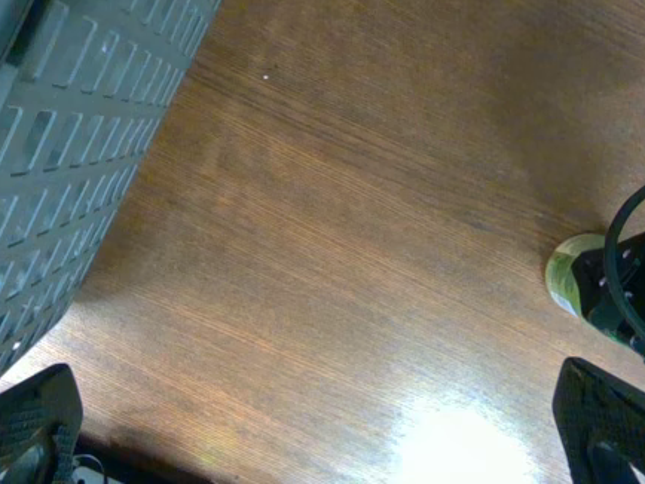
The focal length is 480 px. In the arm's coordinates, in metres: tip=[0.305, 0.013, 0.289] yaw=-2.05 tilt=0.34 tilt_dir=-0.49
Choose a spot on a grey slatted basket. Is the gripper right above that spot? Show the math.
Grey slatted basket: pixel (33, 140)
Spot straight below the gripper: (320, 218)
Error right in the picture: about -0.109 m
Error up in the picture: about 0.053 m
Picture right, in the arm's axes = (cos(yaw), sin(yaw)) = (cos(-2.05), sin(-2.05)) = (-0.461, -0.887)
Picture up, in the arm's axes = (-sin(yaw), cos(yaw)) = (0.887, -0.461)
Move = error right * picture right + error up * picture up = -0.109 * (-0.461, -0.887) + 0.053 * (0.887, -0.461) = (0.097, 0.072) m
New position = tip + move = (0.305, 0.013) + (0.097, 0.072) = (0.402, 0.085) m
Distance to move = sqrt(0.097^2 + 0.072^2) = 0.121 m
Lined up (within 0.02 m)? 0.121 >= 0.02, so no
